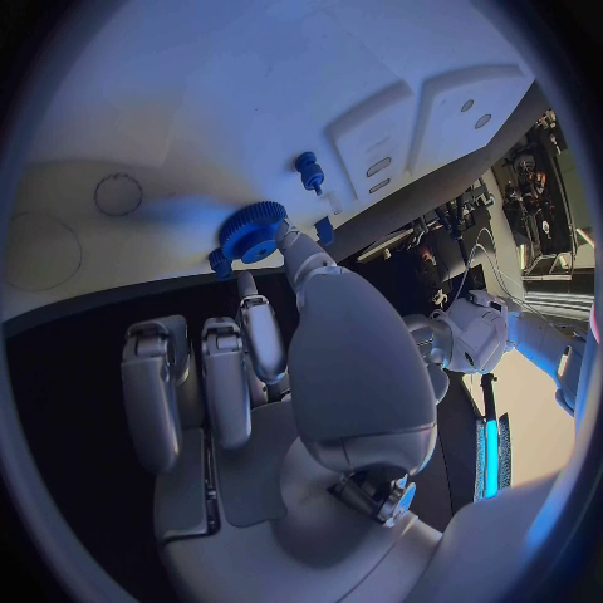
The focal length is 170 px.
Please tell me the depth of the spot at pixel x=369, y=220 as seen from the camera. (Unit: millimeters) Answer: 288 millimeters
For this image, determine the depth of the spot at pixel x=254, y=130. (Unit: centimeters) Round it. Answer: 6 centimeters
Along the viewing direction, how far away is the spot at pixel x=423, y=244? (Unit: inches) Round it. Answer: 62 inches
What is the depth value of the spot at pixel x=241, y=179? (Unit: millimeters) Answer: 85 millimeters
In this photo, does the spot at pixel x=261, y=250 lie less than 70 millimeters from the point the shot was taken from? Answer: no
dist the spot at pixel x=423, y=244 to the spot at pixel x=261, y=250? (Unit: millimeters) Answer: 2122 millimeters
